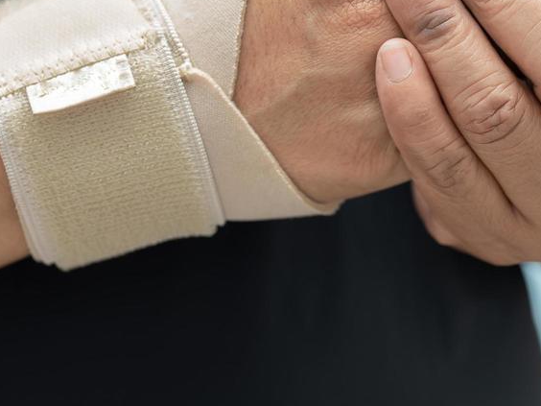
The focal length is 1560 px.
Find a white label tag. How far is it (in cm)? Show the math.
Position in the image: (82, 84)
Opposite edges: (28, 102), (129, 69)
Span in pixels = √((129 - 28)² + (102 - 69)²) = 106 px
Physical span ≈ 2.8 cm
Distance from the camera = focal length × physical span / span in pixels = 1560 × 2.8 / 106 = 41.2 cm
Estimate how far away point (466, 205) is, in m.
0.43
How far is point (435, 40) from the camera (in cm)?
40.9
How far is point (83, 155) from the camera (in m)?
0.42
